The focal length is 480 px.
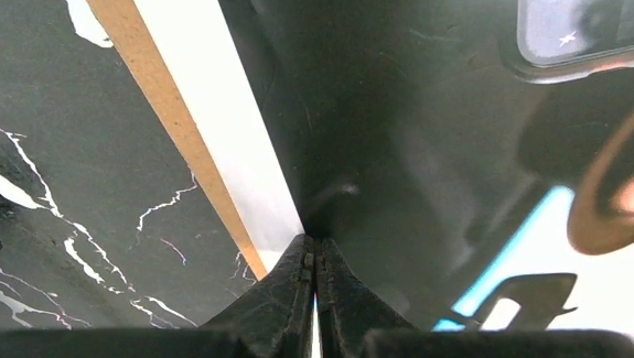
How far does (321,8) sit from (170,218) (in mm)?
86

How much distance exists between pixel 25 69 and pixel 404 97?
0.092 meters

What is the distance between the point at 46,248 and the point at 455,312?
0.149 meters

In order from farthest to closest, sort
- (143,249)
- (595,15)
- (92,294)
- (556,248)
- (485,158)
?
(92,294) > (143,249) > (556,248) > (485,158) > (595,15)

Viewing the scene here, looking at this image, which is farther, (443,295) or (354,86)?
(443,295)

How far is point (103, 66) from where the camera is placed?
0.374ft

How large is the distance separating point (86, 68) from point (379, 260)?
0.333 feet

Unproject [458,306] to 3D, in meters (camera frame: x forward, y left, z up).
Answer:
(0.172, -0.051, -0.046)

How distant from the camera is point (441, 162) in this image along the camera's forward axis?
0.125m

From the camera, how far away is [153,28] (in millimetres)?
106

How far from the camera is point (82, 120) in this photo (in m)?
0.126

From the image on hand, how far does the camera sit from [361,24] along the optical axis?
0.329 feet

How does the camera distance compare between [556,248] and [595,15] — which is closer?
[595,15]

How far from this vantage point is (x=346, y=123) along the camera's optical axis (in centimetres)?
11.9

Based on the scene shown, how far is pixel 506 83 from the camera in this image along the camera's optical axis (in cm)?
10.7

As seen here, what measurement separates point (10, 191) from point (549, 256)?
0.558 feet

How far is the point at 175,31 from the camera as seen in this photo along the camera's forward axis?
0.348 ft

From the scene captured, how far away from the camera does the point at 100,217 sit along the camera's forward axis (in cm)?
15.4

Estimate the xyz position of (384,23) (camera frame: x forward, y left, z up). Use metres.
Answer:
(0.100, -0.014, 0.032)

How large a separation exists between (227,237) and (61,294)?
0.284 feet

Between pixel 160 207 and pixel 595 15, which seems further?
pixel 160 207

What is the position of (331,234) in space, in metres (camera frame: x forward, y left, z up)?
(0.149, -0.005, -0.017)

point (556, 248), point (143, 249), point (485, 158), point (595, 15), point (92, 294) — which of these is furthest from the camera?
point (92, 294)
